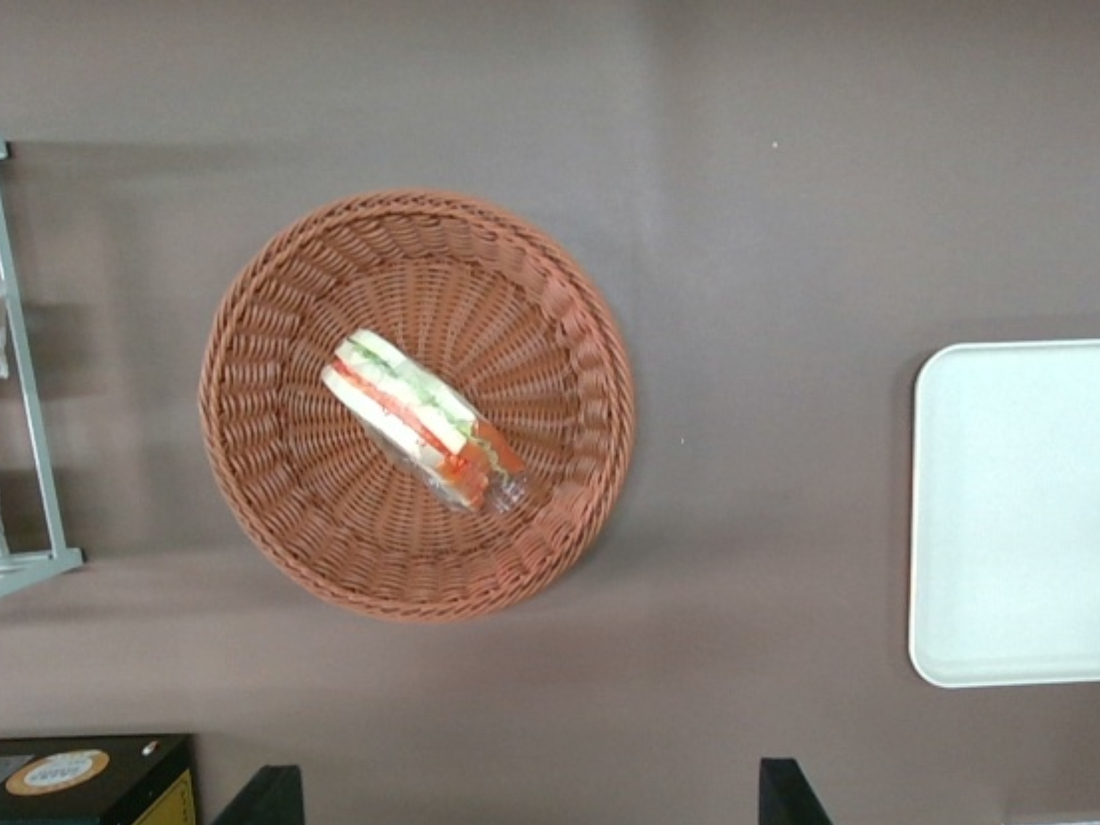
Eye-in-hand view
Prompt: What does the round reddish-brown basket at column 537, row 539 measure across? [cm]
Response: The width across the round reddish-brown basket at column 537, row 539 works out to 29.5cm.

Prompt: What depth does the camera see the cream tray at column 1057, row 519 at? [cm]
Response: The cream tray at column 1057, row 519 appears at a camera distance of 58.9cm.

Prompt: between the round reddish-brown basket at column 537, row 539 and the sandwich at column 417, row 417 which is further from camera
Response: Between the round reddish-brown basket at column 537, row 539 and the sandwich at column 417, row 417, the one lying at greater depth is the round reddish-brown basket.

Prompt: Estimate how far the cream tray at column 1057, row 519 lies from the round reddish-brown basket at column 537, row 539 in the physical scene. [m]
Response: Taking depth into account, the round reddish-brown basket at column 537, row 539 and the cream tray at column 1057, row 519 are 0.398m apart.

